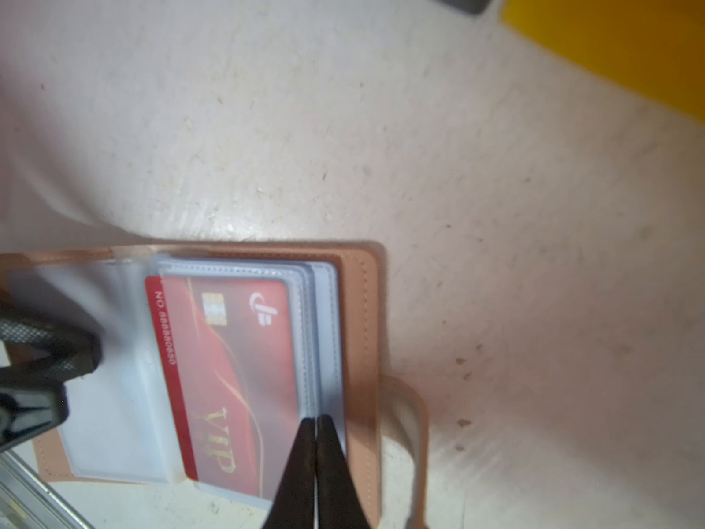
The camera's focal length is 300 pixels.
### How far apart are the spot at (544, 292) and the spot at (468, 351) in real space, point to point in centimeters?
2.5 cm

### Depth to the spot at (544, 292), please. Report lengths in centimeters.
8.3 cm

### What's farther from the viewpoint: the spot at (187, 471) or the spot at (630, 300)?
the spot at (187, 471)

### Give me the direct distance from the spot at (630, 300) to the spot at (172, 229). Report lengths in centimeters.
13.5 cm

### Would you say the spot at (142, 426) or the spot at (468, 351) is farther from the camera?
the spot at (142, 426)

### Report the depth value at the spot at (48, 165). Report lengths in centimeters.
10.4 cm

### how far away is the spot at (172, 229) from the camera in this shot
Report lengths in centimeters.
10.0 cm

